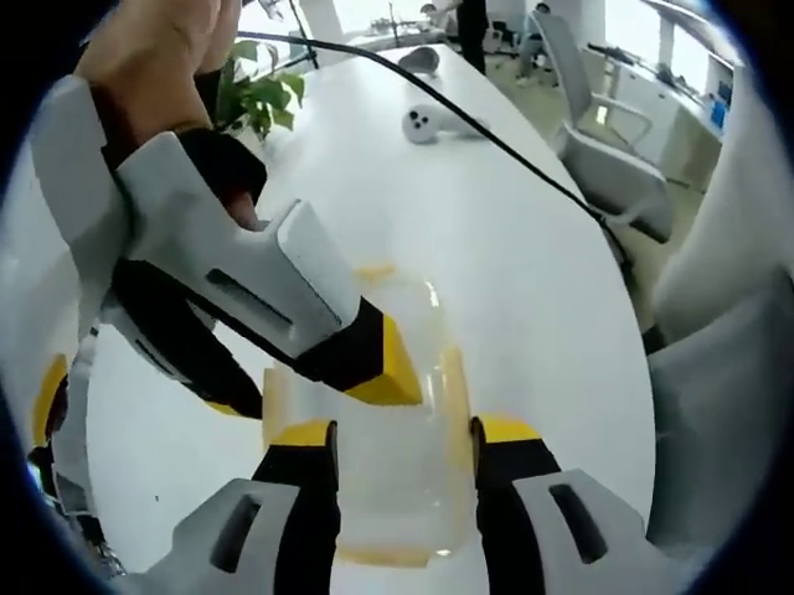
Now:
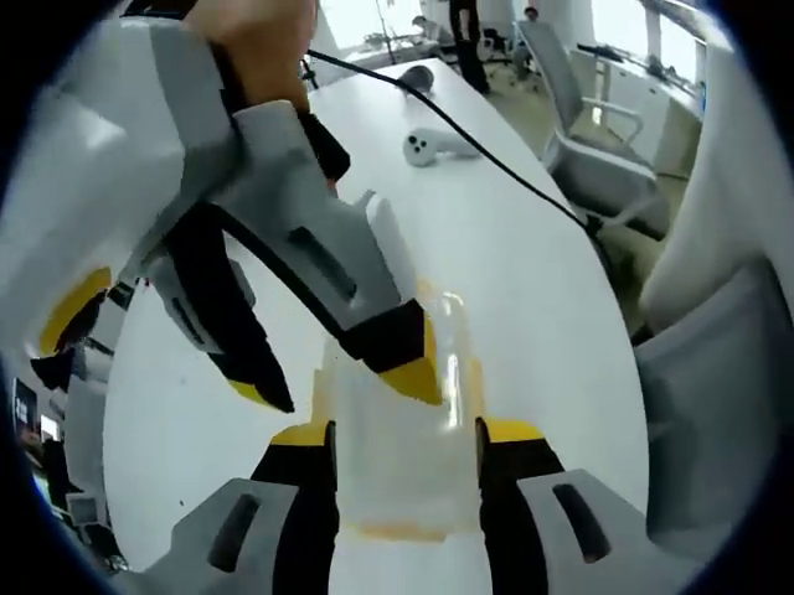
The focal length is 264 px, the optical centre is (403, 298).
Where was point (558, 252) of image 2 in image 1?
[569, 245]
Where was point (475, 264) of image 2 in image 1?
[476, 252]
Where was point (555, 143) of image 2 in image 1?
[562, 133]
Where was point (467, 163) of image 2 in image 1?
[470, 143]
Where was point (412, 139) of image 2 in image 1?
[413, 114]
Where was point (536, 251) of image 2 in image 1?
[545, 242]
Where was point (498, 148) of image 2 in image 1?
[503, 131]
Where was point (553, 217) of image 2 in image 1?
[564, 207]
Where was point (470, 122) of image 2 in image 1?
[476, 103]
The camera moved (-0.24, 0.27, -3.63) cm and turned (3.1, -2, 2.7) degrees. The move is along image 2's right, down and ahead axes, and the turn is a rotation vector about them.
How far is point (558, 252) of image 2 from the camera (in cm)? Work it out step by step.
In image 1: (569, 245)
Lens distortion: too large to triangulate
Estimated depth ≈ 26.3 cm
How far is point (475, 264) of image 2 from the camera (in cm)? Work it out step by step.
In image 1: (476, 252)
Lens distortion: small
Corrected for the turn = (476, 252) rotated by (-3.1, 2, -2.7) degrees = (483, 263)
Parallax in x = 483 − 475 = 8 px, too small to triangulate
Estimated depth ≈ 28.2 cm
